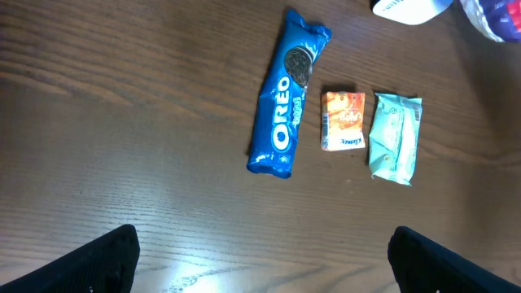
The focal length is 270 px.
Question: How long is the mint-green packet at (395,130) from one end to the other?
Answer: Roughly 11.7 cm.

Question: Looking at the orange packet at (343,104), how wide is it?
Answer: Roughly 5.1 cm.

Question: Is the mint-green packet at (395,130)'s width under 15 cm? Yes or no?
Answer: Yes.

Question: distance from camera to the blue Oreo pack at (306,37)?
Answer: Roughly 31.0 cm.

